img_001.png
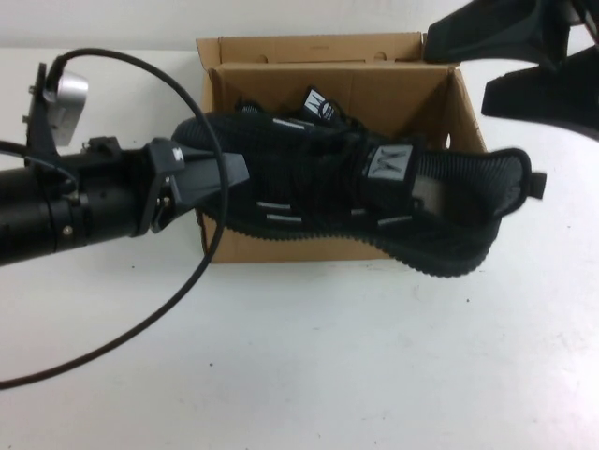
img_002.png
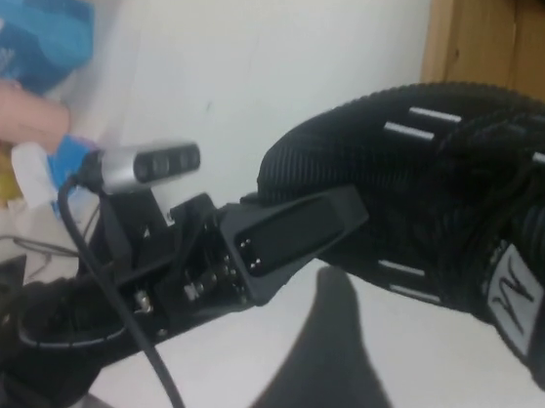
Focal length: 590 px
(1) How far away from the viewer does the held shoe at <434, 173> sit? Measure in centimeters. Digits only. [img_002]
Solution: 26.2
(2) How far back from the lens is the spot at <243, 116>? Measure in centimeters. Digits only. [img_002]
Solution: 78.1
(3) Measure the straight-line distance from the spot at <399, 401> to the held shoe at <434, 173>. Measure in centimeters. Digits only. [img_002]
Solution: 34.1
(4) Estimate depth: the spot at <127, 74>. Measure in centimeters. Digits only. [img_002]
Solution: 103.6
